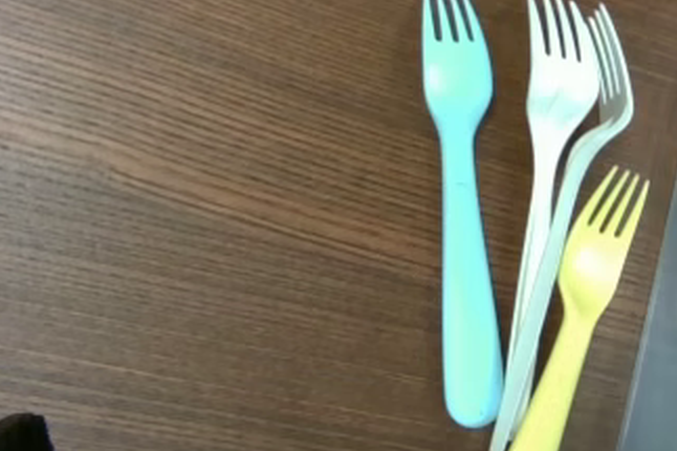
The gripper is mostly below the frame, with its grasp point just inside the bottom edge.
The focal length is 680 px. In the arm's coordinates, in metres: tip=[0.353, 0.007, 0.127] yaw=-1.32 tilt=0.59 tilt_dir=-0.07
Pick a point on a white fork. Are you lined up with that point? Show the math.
White fork: pixel (615, 78)
Going straight down, the gripper lands at: (292, 346)
Error right in the picture ≈ 0.115 m
Error up in the picture ≈ 0.098 m
Picture right, in the arm's axes = (cos(yaw), sin(yaw)) = (cos(-1.32), sin(-1.32)) = (0.248, -0.969)
Picture up, in the arm's axes = (-sin(yaw), cos(yaw)) = (0.969, 0.248)
Move = error right · picture right + error up · picture up = 0.115 · (0.248, -0.969) + 0.098 · (0.969, 0.248) = (0.123, -0.087) m
Goal = tip + move = (0.353, 0.007) + (0.123, -0.087) = (0.476, -0.080) m
Length of the move = √(0.123² + (-0.087)²) = 0.151 m
Lined up (within 0.02 m)? 0.151 ≥ 0.02, so no
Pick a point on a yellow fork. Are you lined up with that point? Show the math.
Yellow fork: pixel (604, 223)
Going straight down, the gripper lands at: (292, 346)
Error right in the picture ≈ 0.116 m
Error up in the picture ≈ 0.046 m
Picture right, in the arm's axes = (cos(yaw), sin(yaw)) = (cos(-1.32), sin(-1.32)) = (0.248, -0.969)
Picture up, in the arm's axes = (-sin(yaw), cos(yaw)) = (0.969, 0.248)
Move = error right · picture right + error up · picture up = 0.116 · (0.248, -0.969) + 0.046 · (0.969, 0.248) = (0.073, -0.101) m
Goal = tip + move = (0.353, 0.007) + (0.073, -0.101) = (0.426, -0.094) m
Length of the move = √(0.073² + (-0.101)²) = 0.125 m
Lined up (within 0.02 m)? 0.125 ≥ 0.02, so no
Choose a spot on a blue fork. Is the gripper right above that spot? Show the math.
Blue fork: pixel (455, 59)
Going straight down, the gripper lands at: (292, 346)
Error right in the picture ≈ 0.055 m
Error up in the picture ≈ 0.102 m
Picture right, in the arm's axes = (cos(yaw), sin(yaw)) = (cos(-1.32), sin(-1.32)) = (0.248, -0.969)
Picture up, in the arm's axes = (-sin(yaw), cos(yaw)) = (0.969, 0.248)
Move = error right · picture right + error up · picture up = 0.055 · (0.248, -0.969) + 0.102 · (0.969, 0.248) = (0.112, -0.028) m
Goal = tip + move = (0.353, 0.007) + (0.112, -0.028) = (0.465, -0.021) m
Length of the move = √(0.112² + (-0.028)²) = 0.115 m
Lined up (within 0.02 m)? 0.115 ≥ 0.02, so no
